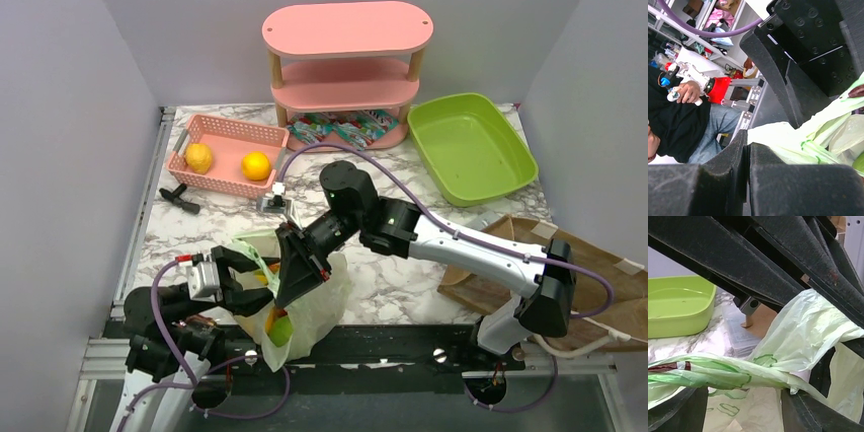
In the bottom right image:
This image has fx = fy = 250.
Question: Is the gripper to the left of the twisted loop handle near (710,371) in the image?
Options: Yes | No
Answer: No

